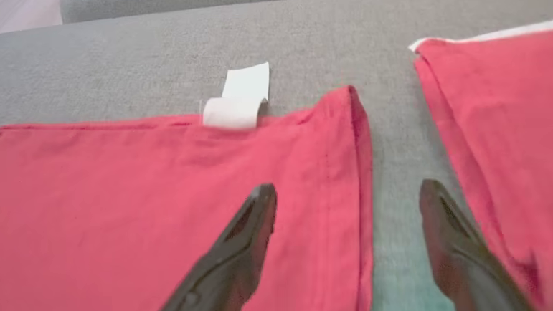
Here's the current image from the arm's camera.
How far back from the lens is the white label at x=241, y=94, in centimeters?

Maybe 19.9 centimeters.

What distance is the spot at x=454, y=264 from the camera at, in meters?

0.073 meters or so.

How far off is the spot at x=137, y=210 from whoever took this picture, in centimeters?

Somewhere near 16.6 centimeters.

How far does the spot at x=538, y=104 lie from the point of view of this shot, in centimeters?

Maybe 11.2 centimeters.

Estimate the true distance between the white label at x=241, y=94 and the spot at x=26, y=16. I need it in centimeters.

I get 136.8 centimeters.

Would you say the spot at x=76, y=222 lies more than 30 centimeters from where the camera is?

No.

